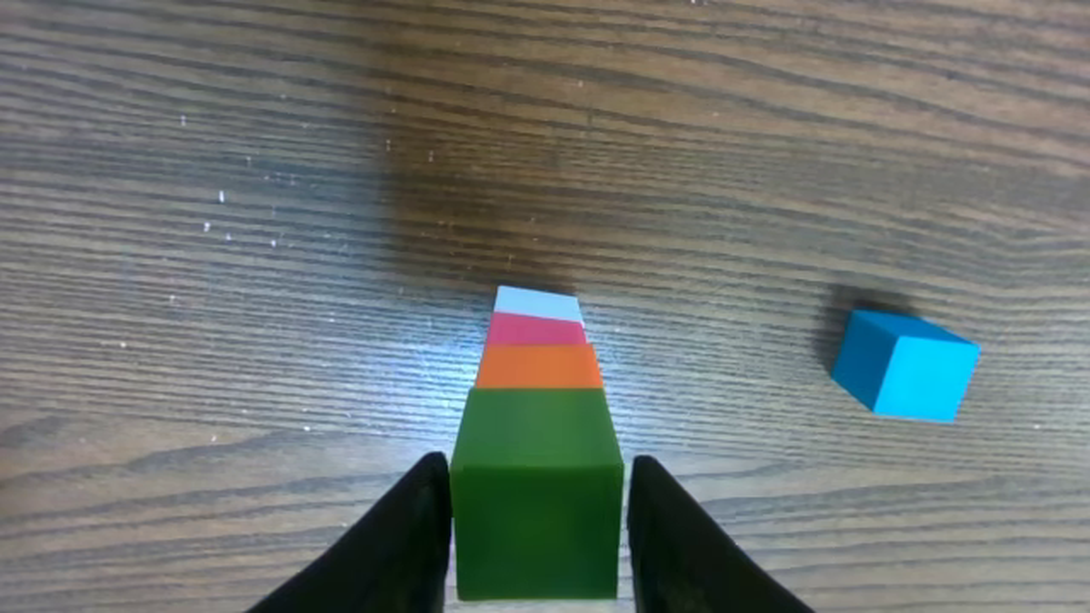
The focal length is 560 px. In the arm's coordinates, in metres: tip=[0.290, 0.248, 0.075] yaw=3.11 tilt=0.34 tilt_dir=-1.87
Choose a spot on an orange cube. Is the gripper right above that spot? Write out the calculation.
Orange cube: at (537, 368)
Where the gripper would land: (548, 477)
Error right in the image ≈ -0.001 m
Error up in the image ≈ 0.012 m
Image right, in the arm's axes = (cos(yaw), sin(yaw)) = (cos(3.11), sin(3.11)) = (-1.000, 0.032)
Image up, in the arm's axes = (-sin(yaw), cos(yaw)) = (-0.032, -1.000)
Move = error right * image right + error up * image up = -0.001 * (-1.000, 0.032) + 0.012 * (-0.032, -1.000) = (0.001, -0.012) m
New position = tip + move = (0.290, 0.248) + (0.001, -0.012) = (0.291, 0.236) m
Distance to move = sqrt(0.001^2 + (-0.012)^2) = 0.012 m
Lined up (within 0.02 m)? 0.012 < 0.02, so yes
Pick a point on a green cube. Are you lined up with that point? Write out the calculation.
Green cube: at (532, 486)
Where the gripper would land: (548, 477)
Error right in the image ≈ -0.002 m
Error up in the image ≈ 0.006 m
Image right, in the arm's axes = (cos(yaw), sin(yaw)) = (cos(3.11), sin(3.11)) = (-1.000, 0.032)
Image up, in the arm's axes = (-sin(yaw), cos(yaw)) = (-0.032, -1.000)
Move = error right * image right + error up * image up = -0.002 * (-1.000, 0.032) + 0.006 * (-0.032, -1.000) = (0.002, -0.006) m
New position = tip + move = (0.290, 0.248) + (0.002, -0.006) = (0.292, 0.242) m
Distance to move = sqrt(0.002^2 + (-0.006)^2) = 0.006 m
Lined up (within 0.02 m)? 0.006 < 0.02, so yes
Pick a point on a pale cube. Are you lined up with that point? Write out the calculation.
Pale cube: at (537, 305)
Where the gripper would land: (548, 477)
Error right in the image ≈ -0.001 m
Error up in the image ≈ 0.012 m
Image right, in the arm's axes = (cos(yaw), sin(yaw)) = (cos(3.11), sin(3.11)) = (-1.000, 0.032)
Image up, in the arm's axes = (-sin(yaw), cos(yaw)) = (-0.032, -1.000)
Move = error right * image right + error up * image up = -0.001 * (-1.000, 0.032) + 0.012 * (-0.032, -1.000) = (0.001, -0.012) m
New position = tip + move = (0.290, 0.248) + (0.001, -0.012) = (0.291, 0.236) m
Distance to move = sqrt(0.001^2 + (-0.012)^2) = 0.012 m
Lined up (within 0.02 m)? 0.012 < 0.02, so yes
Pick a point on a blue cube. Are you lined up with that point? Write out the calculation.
Blue cube: at (905, 361)
Where the gripper would land: (548, 477)
Error right in the image ≈ 0.107 m
Error up in the image ≈ -0.007 m (as if seen from straight overhead; perspective puts the point's pixel above the landing spot)
Image right, in the arm's axes = (cos(yaw), sin(yaw)) = (cos(3.11), sin(3.11)) = (-1.000, 0.032)
Image up, in the arm's axes = (-sin(yaw), cos(yaw)) = (-0.032, -1.000)
Move = error right * image right + error up * image up = 0.107 * (-1.000, 0.032) + (-0.007) * (-0.032, -1.000) = (-0.107, 0.010) m
New position = tip + move = (0.290, 0.248) + (-0.107, 0.010) = (0.183, 0.258) m
Distance to move = sqrt((-0.107)^2 + 0.010^2) = 0.107 m
Lined up (within 0.02 m)? 0.107 >= 0.02, so no
